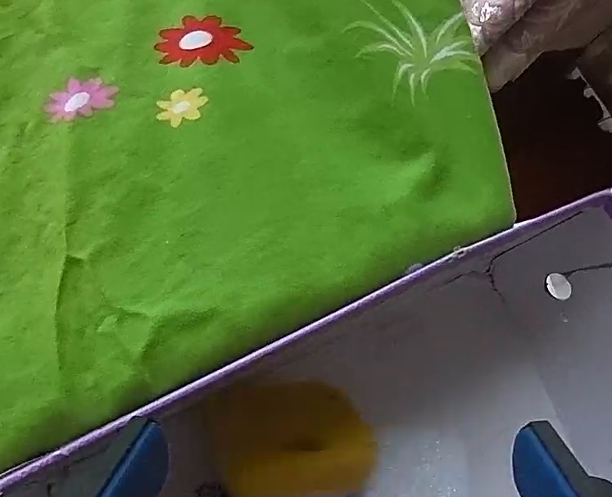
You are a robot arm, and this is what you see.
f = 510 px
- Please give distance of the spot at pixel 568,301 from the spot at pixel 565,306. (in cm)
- Roughly 0.5 cm.
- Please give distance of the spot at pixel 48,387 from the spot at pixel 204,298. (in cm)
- Roughly 5.0 cm.
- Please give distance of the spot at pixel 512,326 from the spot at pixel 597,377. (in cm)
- Roughly 6.6 cm.
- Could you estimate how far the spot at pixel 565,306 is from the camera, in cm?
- Somewhere near 27.3 cm.
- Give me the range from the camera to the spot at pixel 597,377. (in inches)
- 10.4 in, roughly.
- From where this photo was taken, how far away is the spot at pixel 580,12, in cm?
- The camera is 83.5 cm from the spot at pixel 580,12.
